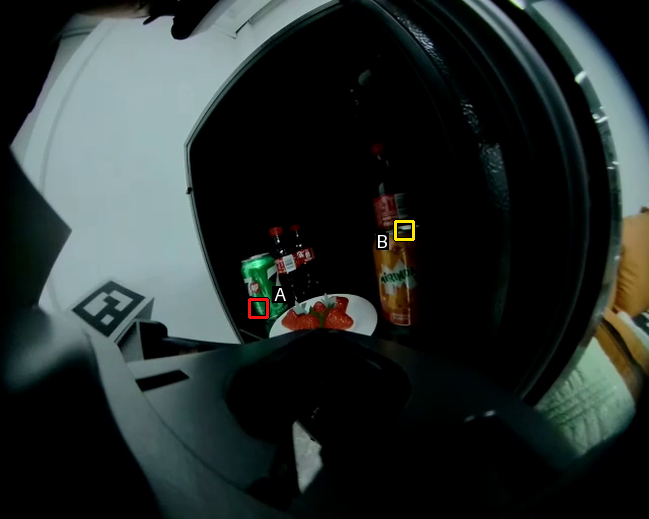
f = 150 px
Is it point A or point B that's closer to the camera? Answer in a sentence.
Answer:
In the comparison between point A and point B, the closer to the camera is point B.
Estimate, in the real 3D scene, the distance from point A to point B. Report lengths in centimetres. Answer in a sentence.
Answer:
The 3D distance between point A and point B comes to 25.1 cm.
